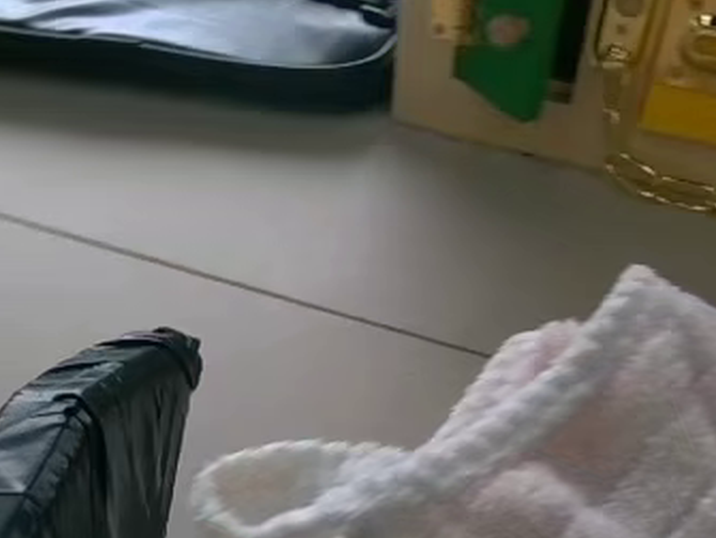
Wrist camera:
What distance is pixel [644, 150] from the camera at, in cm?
32.6 cm
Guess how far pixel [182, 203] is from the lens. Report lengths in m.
0.311 m
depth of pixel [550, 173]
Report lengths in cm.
33.8 cm
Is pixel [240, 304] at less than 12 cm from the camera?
nope
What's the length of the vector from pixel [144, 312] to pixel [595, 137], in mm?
186 mm
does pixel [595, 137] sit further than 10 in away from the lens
yep
